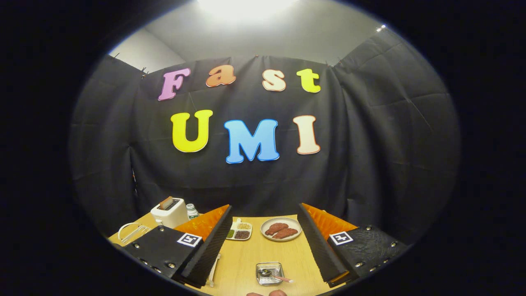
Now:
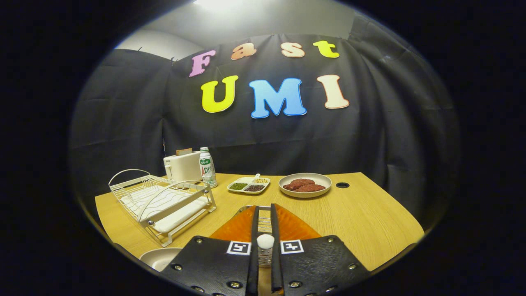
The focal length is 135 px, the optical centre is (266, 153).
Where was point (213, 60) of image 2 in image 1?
[186, 83]
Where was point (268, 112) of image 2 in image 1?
[242, 157]
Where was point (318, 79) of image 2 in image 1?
[294, 120]
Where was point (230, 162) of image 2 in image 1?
[206, 201]
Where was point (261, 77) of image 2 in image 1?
[237, 116]
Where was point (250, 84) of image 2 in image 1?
[226, 124]
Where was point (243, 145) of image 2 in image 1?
[217, 187]
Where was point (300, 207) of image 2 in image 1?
[282, 250]
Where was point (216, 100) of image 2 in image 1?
[188, 138]
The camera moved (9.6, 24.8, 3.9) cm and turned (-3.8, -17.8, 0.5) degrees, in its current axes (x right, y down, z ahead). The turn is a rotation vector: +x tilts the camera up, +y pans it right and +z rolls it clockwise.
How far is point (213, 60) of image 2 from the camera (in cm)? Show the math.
Match in image 1: (186, 83)
Lens distortion: too large to triangulate
Depth by eye ≈ 77.9 cm
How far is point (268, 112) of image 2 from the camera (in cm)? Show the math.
Match in image 1: (242, 157)
Lens distortion: too large to triangulate
Depth by eye ≈ 76.7 cm
